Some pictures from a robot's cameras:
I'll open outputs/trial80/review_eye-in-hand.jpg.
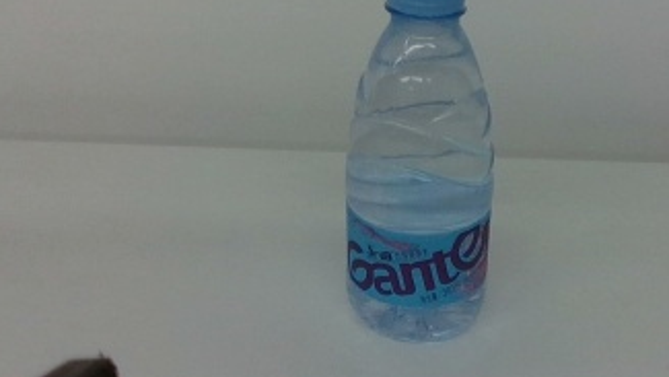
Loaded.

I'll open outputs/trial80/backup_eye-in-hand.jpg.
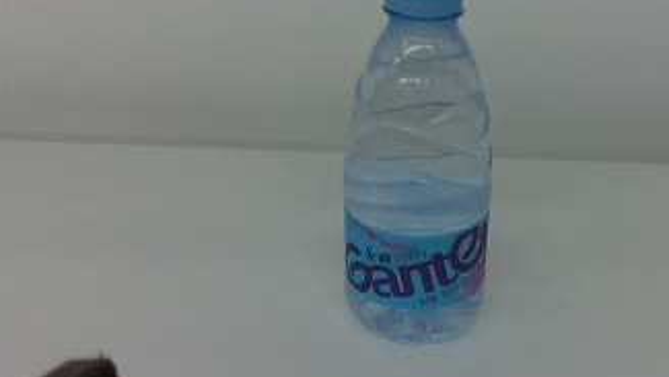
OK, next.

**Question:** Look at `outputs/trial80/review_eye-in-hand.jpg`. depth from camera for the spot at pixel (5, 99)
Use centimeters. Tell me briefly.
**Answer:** Approximately 67.9 centimeters.

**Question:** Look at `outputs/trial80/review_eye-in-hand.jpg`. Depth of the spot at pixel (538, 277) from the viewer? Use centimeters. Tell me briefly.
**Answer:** Close to 48.7 centimeters.

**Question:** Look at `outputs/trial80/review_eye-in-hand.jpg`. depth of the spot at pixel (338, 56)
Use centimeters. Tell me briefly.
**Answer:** I'd estimate 64.3 centimeters.

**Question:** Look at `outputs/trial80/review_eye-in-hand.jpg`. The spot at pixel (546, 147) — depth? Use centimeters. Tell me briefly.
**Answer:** Around 66.4 centimeters.

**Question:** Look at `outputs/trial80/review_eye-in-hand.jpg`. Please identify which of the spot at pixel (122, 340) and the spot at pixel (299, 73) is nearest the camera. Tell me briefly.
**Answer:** The spot at pixel (122, 340) is the nearer one.

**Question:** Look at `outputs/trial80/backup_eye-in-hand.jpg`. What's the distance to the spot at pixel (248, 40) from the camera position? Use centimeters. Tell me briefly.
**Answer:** Close to 64.2 centimeters.

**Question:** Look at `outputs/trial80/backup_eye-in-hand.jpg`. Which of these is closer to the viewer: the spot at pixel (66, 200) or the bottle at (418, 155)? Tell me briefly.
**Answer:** The bottle at (418, 155) is nearer the lens.

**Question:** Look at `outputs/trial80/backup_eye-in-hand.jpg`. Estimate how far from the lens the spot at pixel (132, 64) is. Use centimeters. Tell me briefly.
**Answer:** It's about 65.8 centimeters away.

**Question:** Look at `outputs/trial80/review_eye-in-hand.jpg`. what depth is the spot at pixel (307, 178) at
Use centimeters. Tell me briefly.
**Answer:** Close to 59.0 centimeters.

